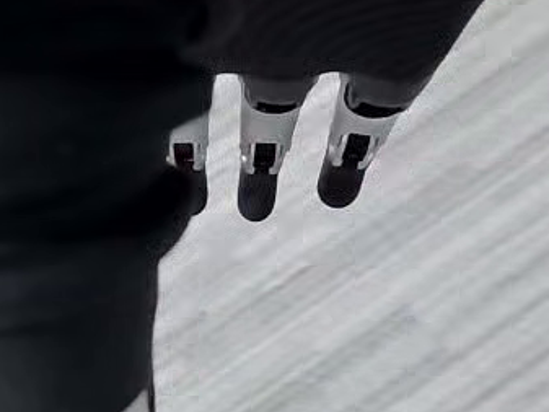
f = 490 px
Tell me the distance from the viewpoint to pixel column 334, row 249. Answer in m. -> 0.672 m
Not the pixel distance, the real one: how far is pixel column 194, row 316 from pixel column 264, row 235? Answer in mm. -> 153 mm
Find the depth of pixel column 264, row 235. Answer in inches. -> 27.9 in
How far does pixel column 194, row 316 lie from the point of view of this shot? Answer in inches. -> 25.9 in
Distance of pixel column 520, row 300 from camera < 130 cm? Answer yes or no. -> Yes
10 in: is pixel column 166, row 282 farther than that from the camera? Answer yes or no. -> Yes
